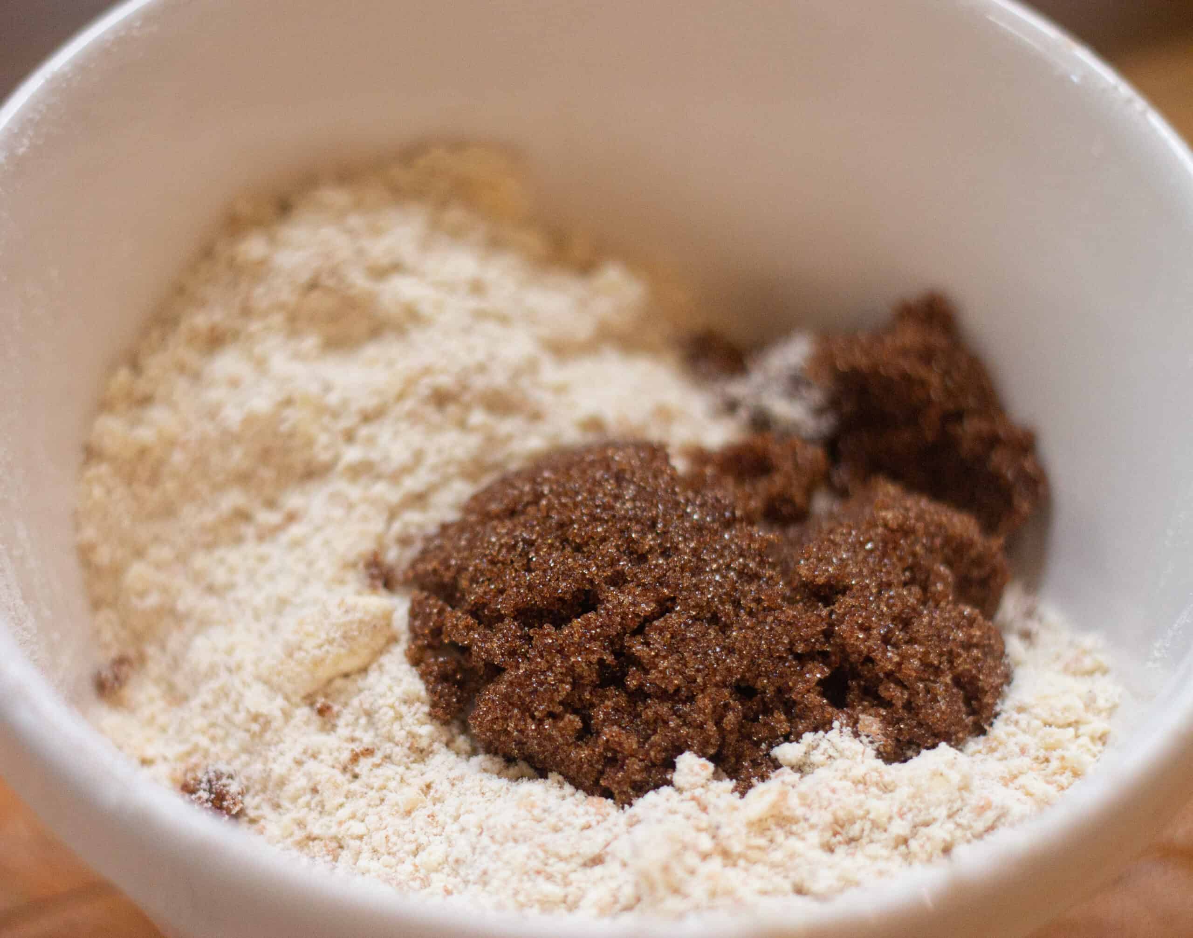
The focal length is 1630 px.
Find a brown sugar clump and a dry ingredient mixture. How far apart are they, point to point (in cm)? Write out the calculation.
Brown sugar clump: at (697, 619), depth ≈ 16.4 cm
Dry ingredient mixture: at (623, 512), depth ≈ 17.1 cm
Difference in the image plane ≈ 1.3 cm
Depth difference = 17.1 − 16.4 = 0.7 cm
Distance = √(difference in the image plane² + depth difference²) = √(1.3² + 0.7²) = 1.5 cm
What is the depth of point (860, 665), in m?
0.164
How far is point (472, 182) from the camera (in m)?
0.202
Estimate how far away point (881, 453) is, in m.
0.193
